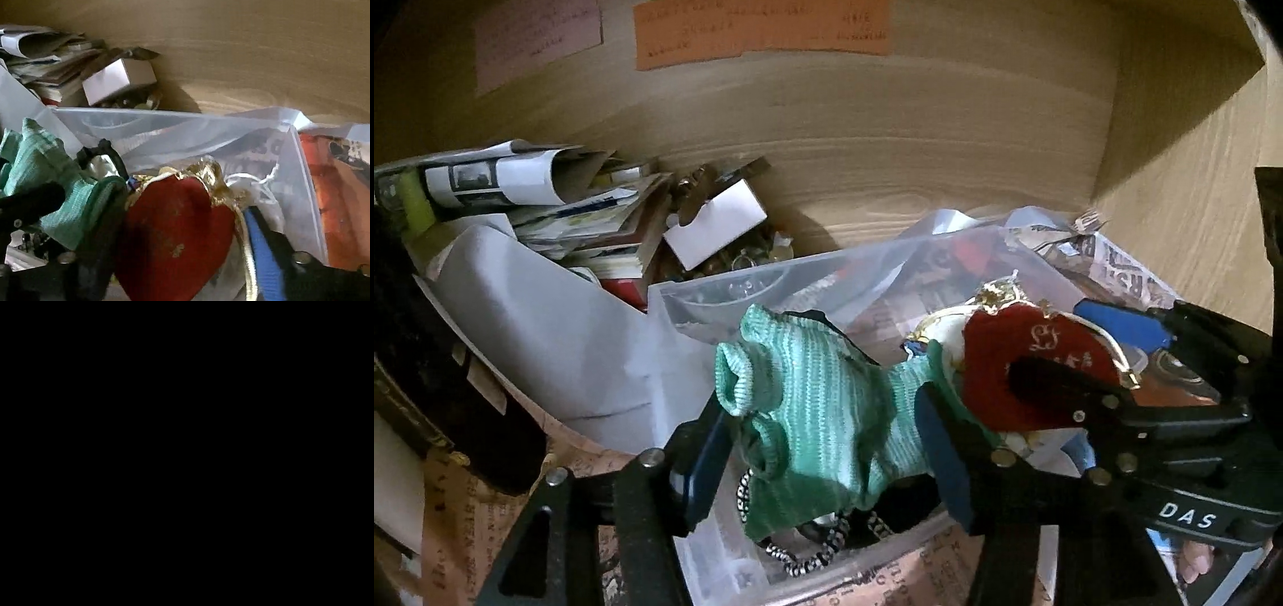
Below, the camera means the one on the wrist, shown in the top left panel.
Is the red velvet heart pouch at (174, 245) less than 6 centimeters out from the lens?
Answer:
No
Is pixel (323, 169) less than 10 centimeters out from the lens?
Answer:
No
Is pixel (260, 83) less than 40 centimeters out from the lens?
Answer:
Yes
Is pixel (331, 126) less than 10 centimeters out from the lens?
Answer:
No
Is pixel (141, 16) less than 22 centimeters out from the lens?
Answer:
No
Is pixel (135, 147) less than 12 centimeters out from the lens?
Answer:
No
